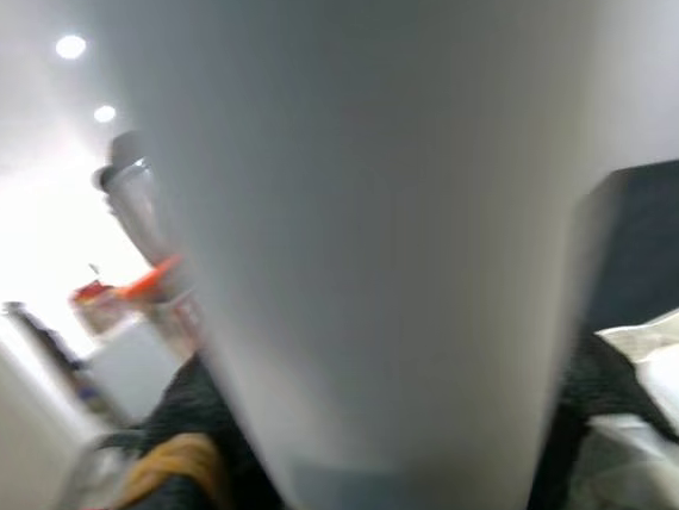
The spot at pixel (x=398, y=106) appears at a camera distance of 41 millimeters.
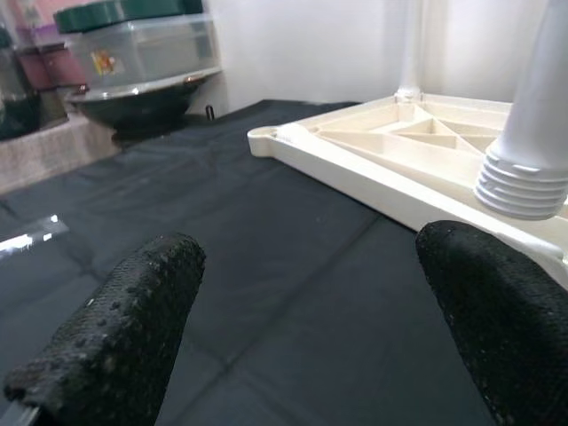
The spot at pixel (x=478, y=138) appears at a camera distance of 481 millimeters.
